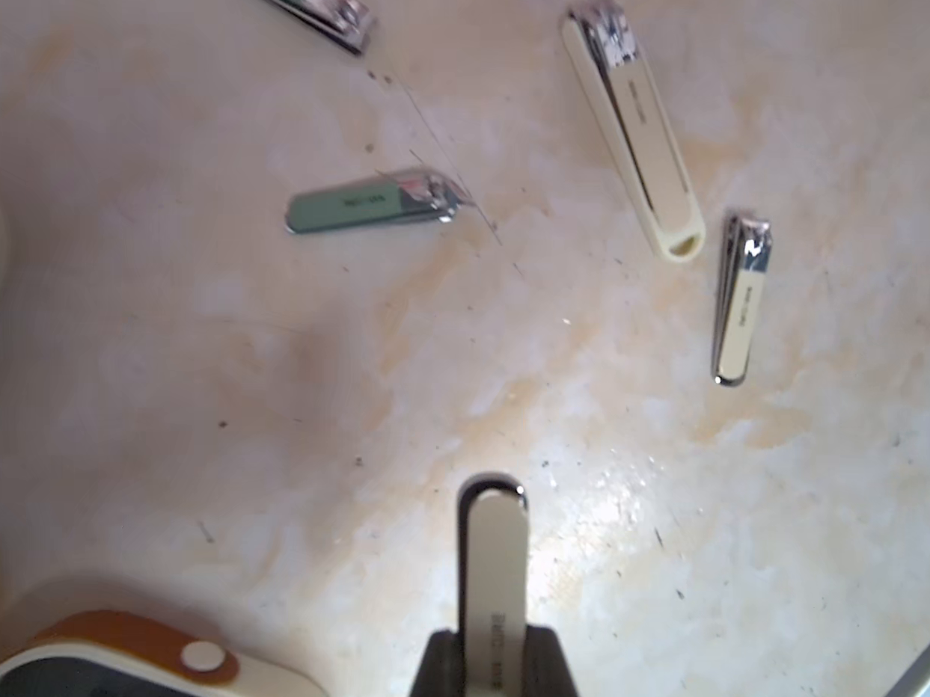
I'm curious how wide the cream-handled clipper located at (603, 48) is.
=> Just about 2.2 cm.
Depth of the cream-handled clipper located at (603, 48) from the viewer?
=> The depth is 17.1 cm.
